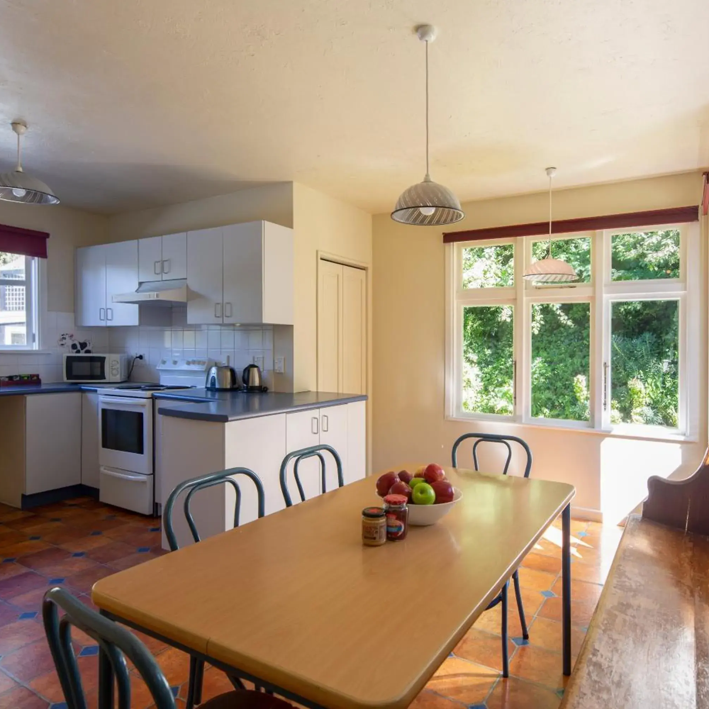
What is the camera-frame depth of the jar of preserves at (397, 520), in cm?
149.3
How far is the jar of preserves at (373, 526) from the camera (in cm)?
144.5
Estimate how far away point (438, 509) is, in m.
1.586
